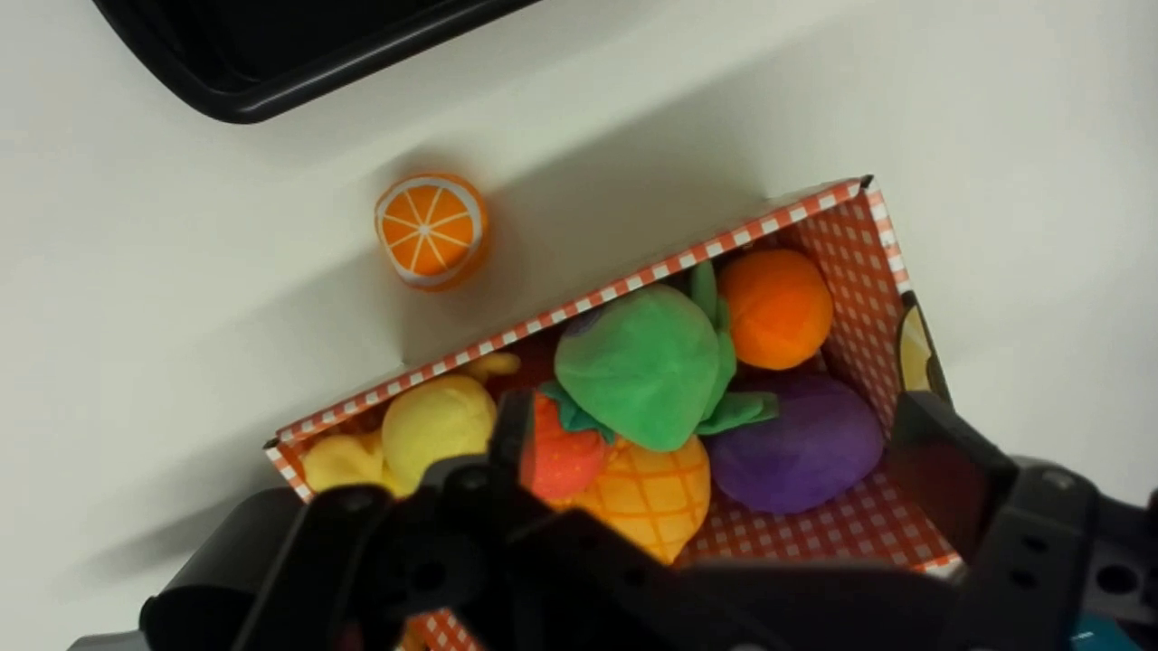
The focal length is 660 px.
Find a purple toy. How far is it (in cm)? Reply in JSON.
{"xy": [790, 459], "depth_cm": 30.6}
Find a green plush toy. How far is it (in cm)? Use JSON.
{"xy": [645, 355], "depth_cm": 25.1}
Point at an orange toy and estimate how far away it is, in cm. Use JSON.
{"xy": [773, 290], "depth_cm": 29.6}
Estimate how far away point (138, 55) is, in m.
0.294
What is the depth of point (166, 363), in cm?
38.0
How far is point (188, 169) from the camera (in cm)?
33.6
